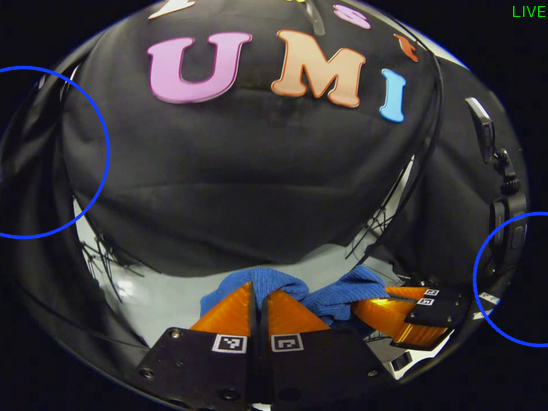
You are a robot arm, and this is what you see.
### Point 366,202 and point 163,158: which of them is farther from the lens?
Point 366,202.

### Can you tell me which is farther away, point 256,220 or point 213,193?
Point 256,220.

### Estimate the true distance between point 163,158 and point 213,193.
Approx. 21.3cm.

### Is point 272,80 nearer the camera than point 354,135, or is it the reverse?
Point 272,80.

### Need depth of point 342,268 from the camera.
Approx. 97.9cm.

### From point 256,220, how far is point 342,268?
Approx. 65.9cm.

